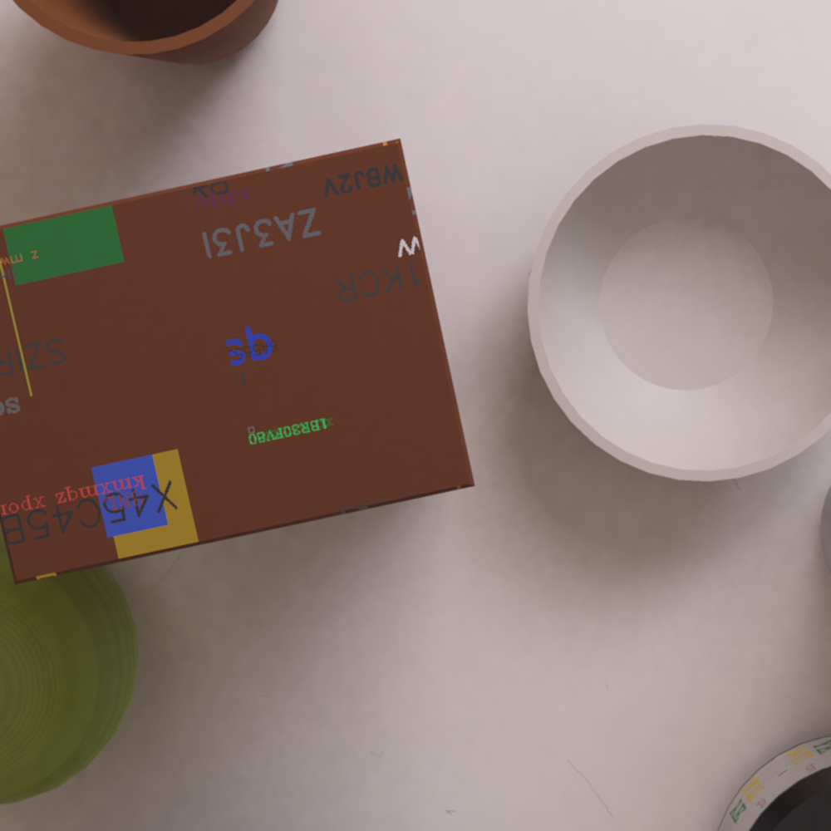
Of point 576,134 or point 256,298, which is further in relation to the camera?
point 576,134

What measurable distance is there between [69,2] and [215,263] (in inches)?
5.74

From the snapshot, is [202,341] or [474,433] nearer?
[202,341]

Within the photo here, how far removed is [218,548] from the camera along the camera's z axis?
1.575 ft

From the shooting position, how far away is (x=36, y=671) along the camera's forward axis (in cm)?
41.1

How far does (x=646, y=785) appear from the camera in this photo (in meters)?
0.485

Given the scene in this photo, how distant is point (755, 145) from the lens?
17.24 inches

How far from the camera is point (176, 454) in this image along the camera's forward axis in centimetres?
30.4

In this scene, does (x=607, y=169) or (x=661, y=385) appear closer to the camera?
(x=607, y=169)

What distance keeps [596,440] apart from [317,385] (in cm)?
15.5

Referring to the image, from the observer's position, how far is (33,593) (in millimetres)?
417

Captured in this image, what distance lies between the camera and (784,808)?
1.480ft

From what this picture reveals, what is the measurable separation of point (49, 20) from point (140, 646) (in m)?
0.197

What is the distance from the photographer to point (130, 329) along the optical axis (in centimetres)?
30.3

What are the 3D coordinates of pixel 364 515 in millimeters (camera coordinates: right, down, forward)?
(-16, 30, 479)

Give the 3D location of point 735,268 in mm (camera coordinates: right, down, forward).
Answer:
(95, -44, 469)

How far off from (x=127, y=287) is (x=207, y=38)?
0.101 metres
